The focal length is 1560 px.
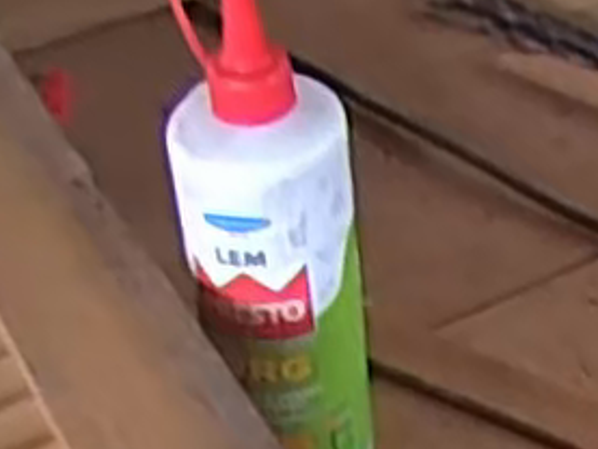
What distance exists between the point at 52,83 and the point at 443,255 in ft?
0.905

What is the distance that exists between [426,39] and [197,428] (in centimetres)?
45.6

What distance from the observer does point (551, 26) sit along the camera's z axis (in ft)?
3.038

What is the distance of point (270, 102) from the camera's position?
0.560 metres

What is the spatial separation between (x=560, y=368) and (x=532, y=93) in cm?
21.7

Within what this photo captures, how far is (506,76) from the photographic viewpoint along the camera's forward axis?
0.889 metres

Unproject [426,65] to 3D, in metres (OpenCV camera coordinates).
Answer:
(0.074, -0.093, 0.906)

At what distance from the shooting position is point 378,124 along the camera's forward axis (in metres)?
0.862

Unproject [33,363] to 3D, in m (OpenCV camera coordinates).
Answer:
(-0.094, 0.049, 0.572)

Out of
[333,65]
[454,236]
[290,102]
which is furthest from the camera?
[333,65]

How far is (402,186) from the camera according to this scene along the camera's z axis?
2.679 ft

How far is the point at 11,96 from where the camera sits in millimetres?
703

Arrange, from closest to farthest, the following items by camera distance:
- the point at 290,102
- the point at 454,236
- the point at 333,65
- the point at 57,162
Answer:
1. the point at 290,102
2. the point at 57,162
3. the point at 454,236
4. the point at 333,65

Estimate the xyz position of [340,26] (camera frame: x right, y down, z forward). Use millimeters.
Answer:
(24, -117, 921)

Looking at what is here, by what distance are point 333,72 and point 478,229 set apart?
0.159m

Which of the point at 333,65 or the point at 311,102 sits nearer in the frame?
the point at 311,102

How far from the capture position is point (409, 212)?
0.805 meters

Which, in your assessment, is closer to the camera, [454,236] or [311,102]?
[311,102]

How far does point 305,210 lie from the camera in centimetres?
57.0

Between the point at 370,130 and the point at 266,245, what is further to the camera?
the point at 370,130

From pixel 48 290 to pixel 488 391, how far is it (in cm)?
21.1

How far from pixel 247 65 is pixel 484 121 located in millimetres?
336

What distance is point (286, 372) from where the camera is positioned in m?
0.614
